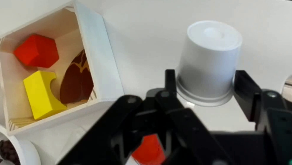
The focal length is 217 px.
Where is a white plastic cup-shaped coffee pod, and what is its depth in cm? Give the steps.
Pixel: (210, 64)
Edges: (199, 105), (216, 21)
Size in the image = √((216 - 199)² + (105 - 21)²) = 86 px
True size ≈ 6.0 cm
Distance = focal length × true size / size in the image = 217 × 6.0 / 86 = 15.1 cm
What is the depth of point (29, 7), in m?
0.369
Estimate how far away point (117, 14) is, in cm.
32.2
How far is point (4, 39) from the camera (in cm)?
29.4
